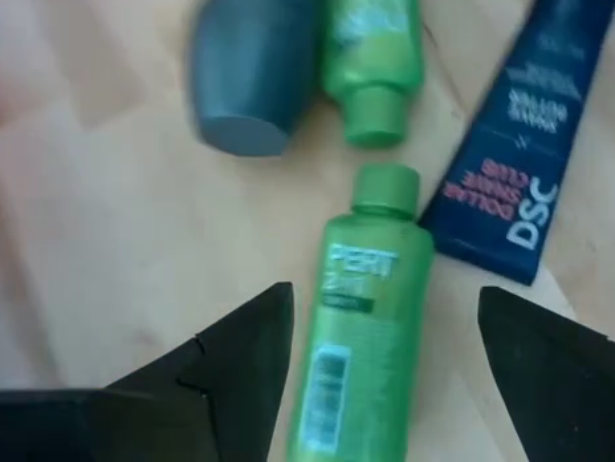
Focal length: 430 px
Relative to where the hand is now, is the dark tube at pixel (524, 144) left or right? Reply in plain English.
To center on the dark tube at pixel (524, 144), the arm must translate right.
I need the approach-axis distance from the fingertips to the dark tube at pixel (524, 144). I need it in centimetres. Reply in plain English.
In the pointing direction, the distance still to close between the jaws and the dark tube at pixel (524, 144) is 7.6 centimeters.
Camera frame question: should the TCP go up or down to point at the dark tube at pixel (524, 144)? Reply in plain English.
In my own camera frame, to point at the dark tube at pixel (524, 144) I have to go up.
